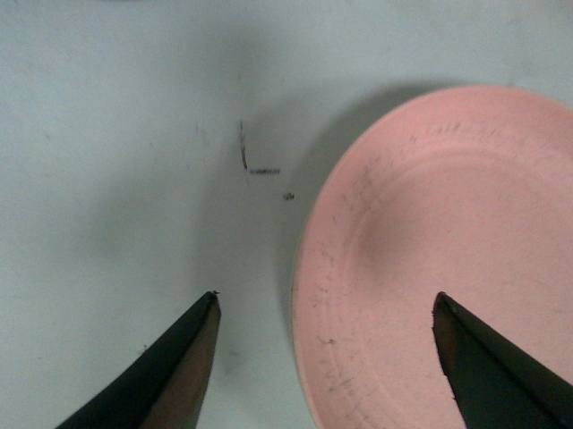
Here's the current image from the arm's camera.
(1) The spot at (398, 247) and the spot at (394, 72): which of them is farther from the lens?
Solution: the spot at (394, 72)
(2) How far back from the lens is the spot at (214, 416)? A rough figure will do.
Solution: 7 inches
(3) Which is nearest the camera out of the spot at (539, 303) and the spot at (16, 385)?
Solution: the spot at (16, 385)
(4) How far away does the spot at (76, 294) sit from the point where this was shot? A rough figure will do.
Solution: 7 inches
